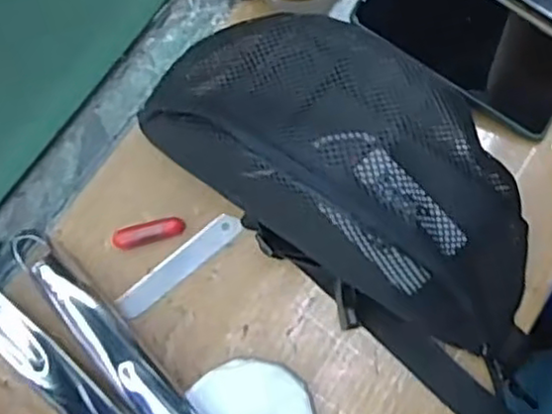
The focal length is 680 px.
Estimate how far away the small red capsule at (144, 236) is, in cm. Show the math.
Edge pixels: (111, 242), (185, 223)
Real size ≈ 5.3 cm
Apparent size = √((185 − 111)² + (242 − 223)²) = 76 px
Depth = focal length × real size / apparent size = 680 × 5.3 / 76 = 47.4 cm
